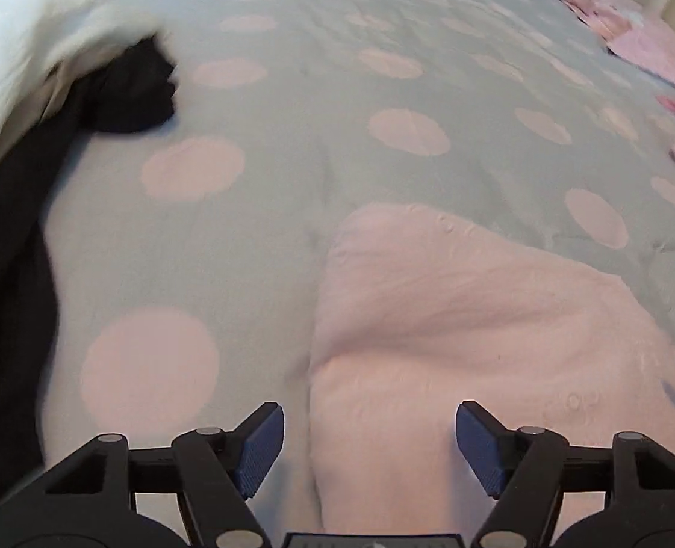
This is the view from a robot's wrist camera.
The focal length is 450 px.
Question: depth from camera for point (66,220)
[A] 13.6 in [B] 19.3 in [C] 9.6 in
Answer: [C]

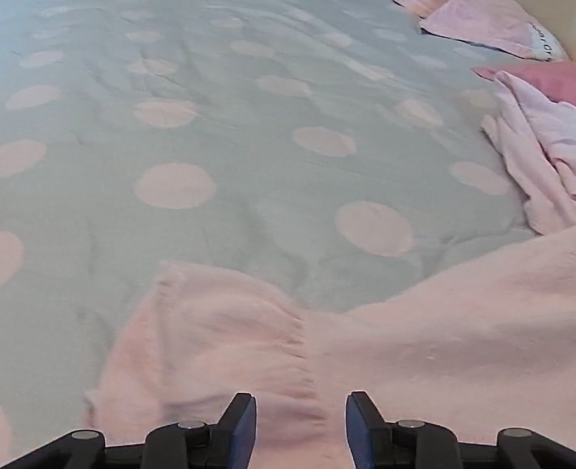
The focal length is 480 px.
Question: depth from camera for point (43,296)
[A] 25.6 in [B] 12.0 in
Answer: [B]

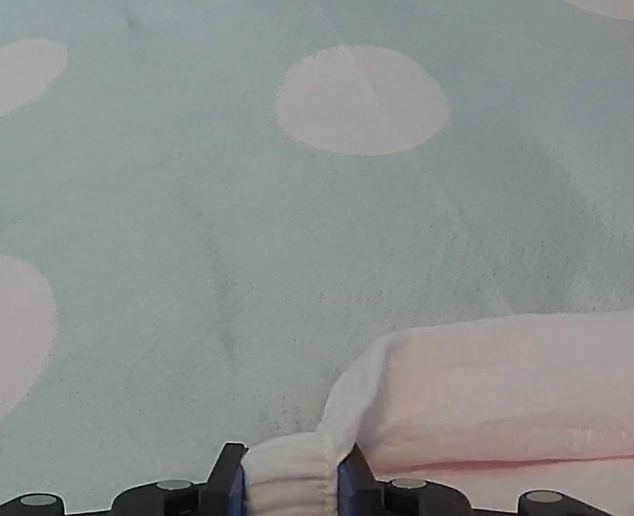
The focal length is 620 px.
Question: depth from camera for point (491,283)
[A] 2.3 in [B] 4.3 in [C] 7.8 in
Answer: [C]

